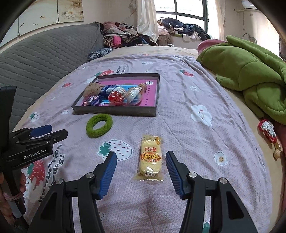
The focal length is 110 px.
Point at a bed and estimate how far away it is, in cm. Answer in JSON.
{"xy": [178, 125], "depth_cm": 26.9}
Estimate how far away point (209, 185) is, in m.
0.065
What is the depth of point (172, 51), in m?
0.938
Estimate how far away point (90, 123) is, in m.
0.281
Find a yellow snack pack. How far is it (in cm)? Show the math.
Location: (150, 158)
Opposite edges: (139, 157), (161, 158)
Size in the image = sqrt((161 - 139)**2 + (158 - 157)**2) = 22 px
Physical size ~ 4.0 cm
Distance = focal length * physical size / size in the image = 110 * 4.0 / 22 = 20.0 cm
